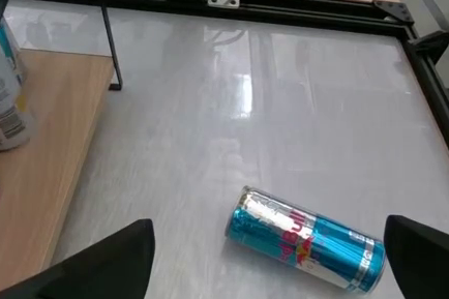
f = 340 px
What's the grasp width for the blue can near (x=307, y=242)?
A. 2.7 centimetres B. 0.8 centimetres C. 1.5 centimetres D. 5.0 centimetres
D.
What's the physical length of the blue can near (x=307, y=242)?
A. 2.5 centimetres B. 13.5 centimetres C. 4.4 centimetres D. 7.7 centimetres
B.
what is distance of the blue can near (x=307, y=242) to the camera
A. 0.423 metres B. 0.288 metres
B.
